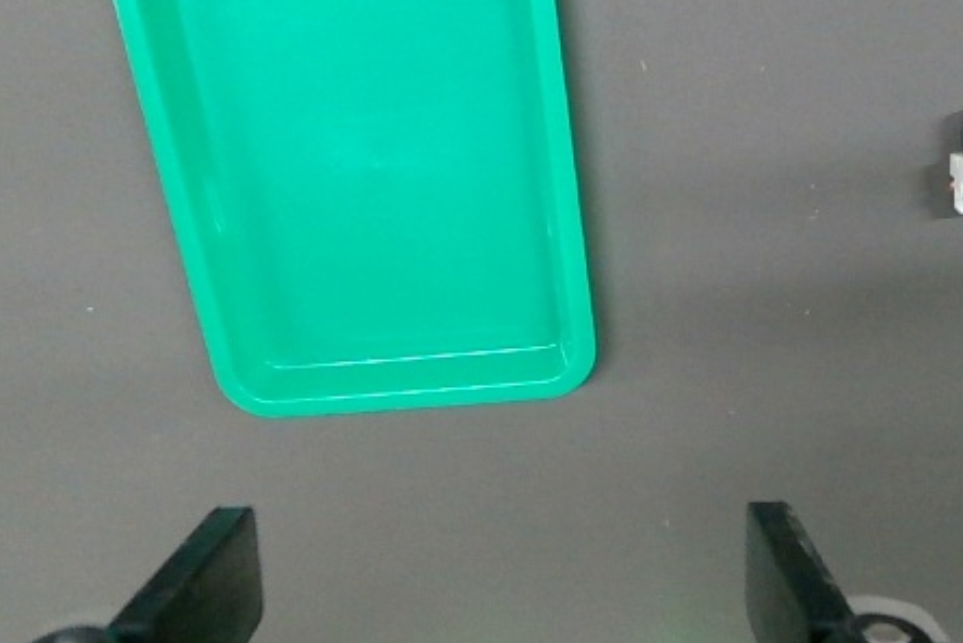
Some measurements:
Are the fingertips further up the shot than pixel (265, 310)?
No.
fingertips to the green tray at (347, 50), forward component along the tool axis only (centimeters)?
The green tray at (347, 50) is 37.6 centimeters ahead.
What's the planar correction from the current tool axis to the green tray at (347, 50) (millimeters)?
You'd move 123 millimeters left and 150 millimeters up.
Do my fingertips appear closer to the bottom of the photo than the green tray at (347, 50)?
Yes.
